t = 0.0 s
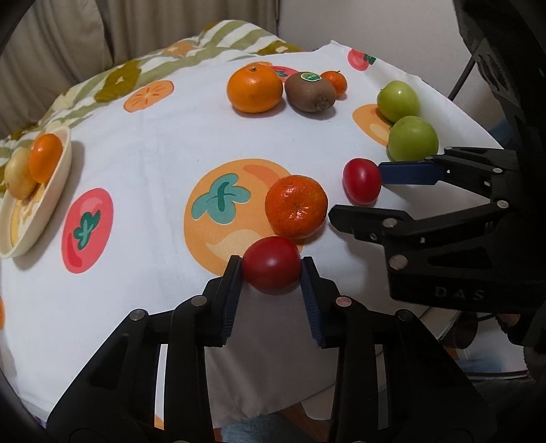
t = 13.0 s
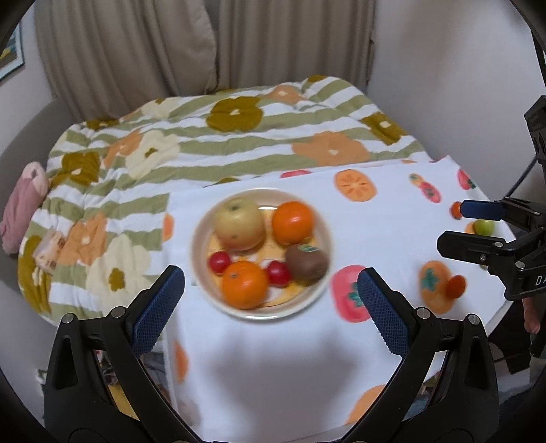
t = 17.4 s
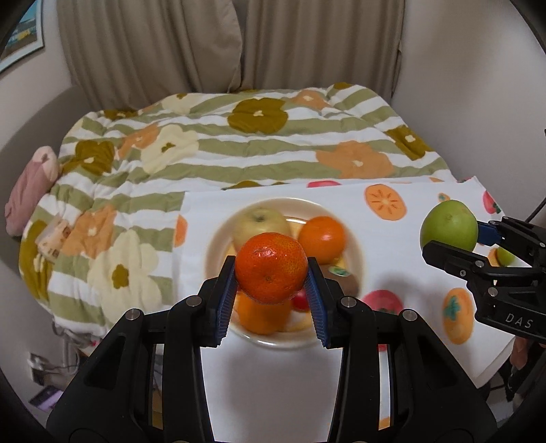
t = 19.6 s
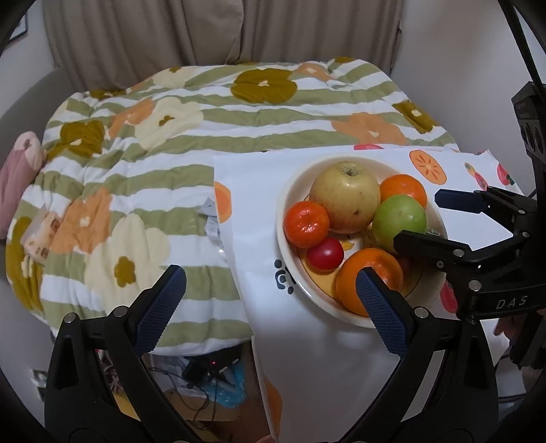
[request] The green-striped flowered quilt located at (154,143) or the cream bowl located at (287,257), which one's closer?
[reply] cream bowl
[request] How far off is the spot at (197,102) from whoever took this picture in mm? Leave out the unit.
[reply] 678
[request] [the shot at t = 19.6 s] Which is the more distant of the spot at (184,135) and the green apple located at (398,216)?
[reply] spot at (184,135)
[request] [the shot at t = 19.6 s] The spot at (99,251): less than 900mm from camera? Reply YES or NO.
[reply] YES
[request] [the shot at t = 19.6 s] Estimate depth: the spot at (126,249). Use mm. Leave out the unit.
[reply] 394
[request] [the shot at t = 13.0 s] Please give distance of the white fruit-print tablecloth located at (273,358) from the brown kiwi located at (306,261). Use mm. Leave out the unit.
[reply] 130
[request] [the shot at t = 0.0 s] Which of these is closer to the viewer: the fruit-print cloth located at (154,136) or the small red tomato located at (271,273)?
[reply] small red tomato
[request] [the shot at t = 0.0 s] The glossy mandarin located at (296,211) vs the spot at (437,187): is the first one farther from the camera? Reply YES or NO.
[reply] NO
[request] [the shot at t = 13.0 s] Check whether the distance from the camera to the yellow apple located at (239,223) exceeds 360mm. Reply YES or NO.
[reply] NO
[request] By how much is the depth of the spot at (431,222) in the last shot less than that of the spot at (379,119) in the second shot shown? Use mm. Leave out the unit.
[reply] 657
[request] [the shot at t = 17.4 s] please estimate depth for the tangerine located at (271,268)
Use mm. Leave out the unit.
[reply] 98
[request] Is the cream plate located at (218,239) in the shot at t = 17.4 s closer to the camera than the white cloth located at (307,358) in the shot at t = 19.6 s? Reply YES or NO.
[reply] NO
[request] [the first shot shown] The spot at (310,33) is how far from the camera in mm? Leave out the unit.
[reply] 832
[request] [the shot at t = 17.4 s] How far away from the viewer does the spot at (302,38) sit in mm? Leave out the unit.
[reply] 916
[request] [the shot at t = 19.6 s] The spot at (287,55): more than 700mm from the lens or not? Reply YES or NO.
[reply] YES
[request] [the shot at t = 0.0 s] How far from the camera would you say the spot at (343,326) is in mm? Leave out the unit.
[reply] 67
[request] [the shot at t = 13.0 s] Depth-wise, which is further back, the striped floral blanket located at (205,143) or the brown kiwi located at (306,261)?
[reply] striped floral blanket
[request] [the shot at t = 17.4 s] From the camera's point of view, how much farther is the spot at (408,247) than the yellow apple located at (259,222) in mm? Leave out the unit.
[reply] 45
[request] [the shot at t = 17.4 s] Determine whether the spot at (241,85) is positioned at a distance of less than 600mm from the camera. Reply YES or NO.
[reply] NO
